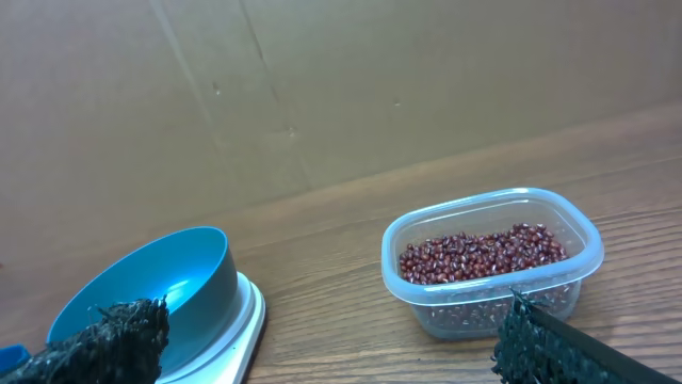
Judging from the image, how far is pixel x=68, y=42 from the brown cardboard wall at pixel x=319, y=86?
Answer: 436 millimetres
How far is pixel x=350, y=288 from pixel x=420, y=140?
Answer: 318 millimetres
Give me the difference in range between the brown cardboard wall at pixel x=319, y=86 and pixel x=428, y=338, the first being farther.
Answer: 283 millimetres
